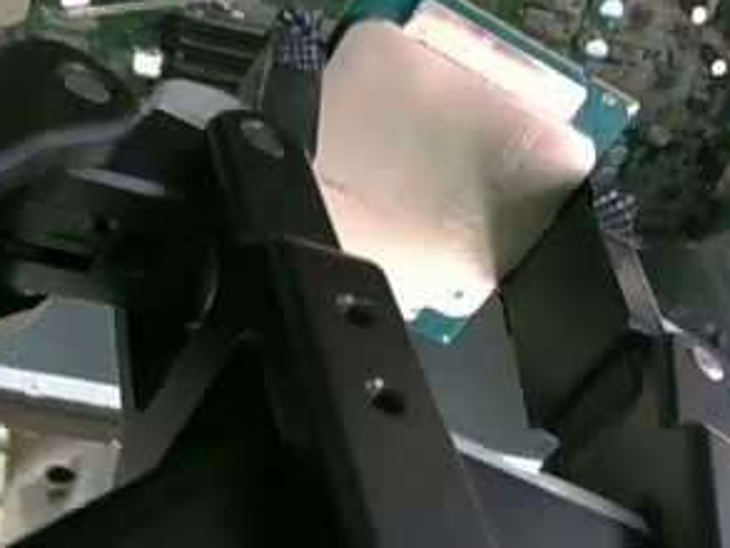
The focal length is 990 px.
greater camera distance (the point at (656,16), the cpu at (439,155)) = the point at (656,16)
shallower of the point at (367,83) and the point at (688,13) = the point at (367,83)
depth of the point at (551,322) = 14 cm
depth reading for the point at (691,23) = 34 cm
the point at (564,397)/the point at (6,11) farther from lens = the point at (6,11)
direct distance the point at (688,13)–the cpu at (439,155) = 23 cm
